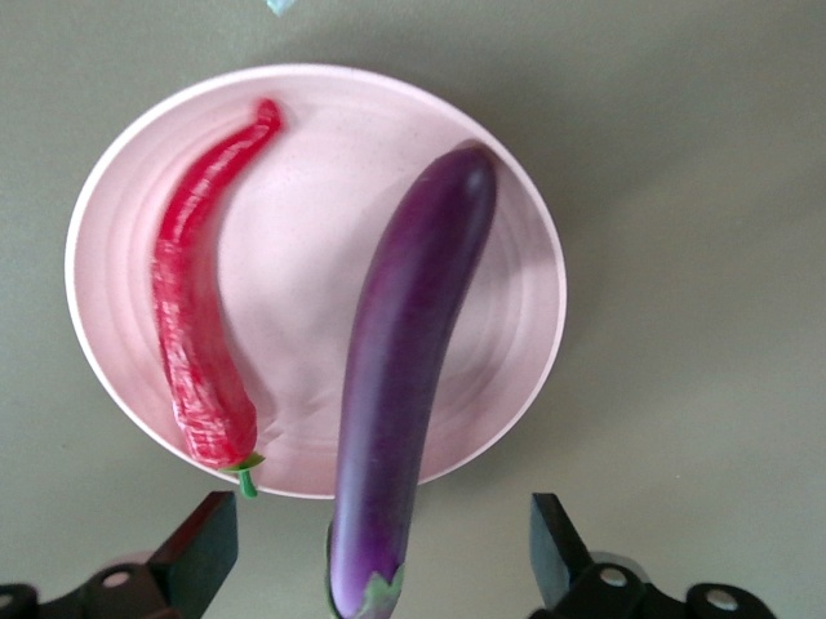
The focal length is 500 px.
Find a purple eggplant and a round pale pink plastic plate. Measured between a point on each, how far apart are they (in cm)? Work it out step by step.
Purple eggplant: at (434, 239), depth ≈ 16.8 cm
Round pale pink plastic plate: at (311, 206), depth ≈ 19.9 cm
Offset across the image ≈ 5.1 cm
Depth offset = 19.9 − 16.8 = 3.1 cm
Total distance = √(offset across the image² + depth offset²) = √(5.1² + 3.1²) = 6.0 cm
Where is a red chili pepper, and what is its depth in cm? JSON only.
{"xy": [213, 406], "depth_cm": 21.3}
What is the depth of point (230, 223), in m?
0.199
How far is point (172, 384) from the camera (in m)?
0.205
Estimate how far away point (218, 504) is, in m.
0.138
